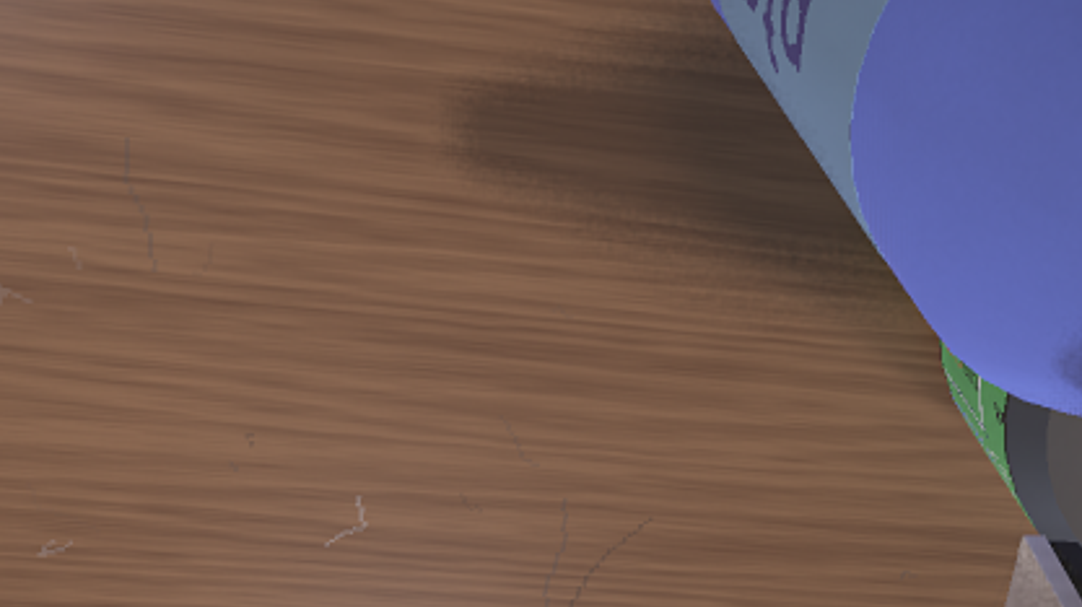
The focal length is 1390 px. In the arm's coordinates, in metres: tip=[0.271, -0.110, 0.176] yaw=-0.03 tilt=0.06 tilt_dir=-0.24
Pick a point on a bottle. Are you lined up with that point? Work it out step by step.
Bottle: at (1049, 107)
Where the gripper would land: (429, 107)
Error right in the image: about 0.042 m
Error up in the image: about 0.036 m
Image right, in the arm's axes = (cos(yaw), sin(yaw)) = (cos(-0.03), sin(-0.03)) = (1.000, -0.030)
Image up, in the arm's axes = (-sin(yaw), cos(yaw)) = (0.030, 1.000)
Move = error right * image right + error up * image up = 0.042 * (1.000, -0.030) + 0.036 * (0.030, 1.000) = (0.043, 0.035) m
Goal = tip + move = (0.271, -0.110) + (0.043, 0.035) = (0.314, -0.075) m
Length of the move = sqrt(0.043^2 + 0.035^2) = 0.055 m
Lined up (within 0.02 m)? 0.055 >= 0.02, so no
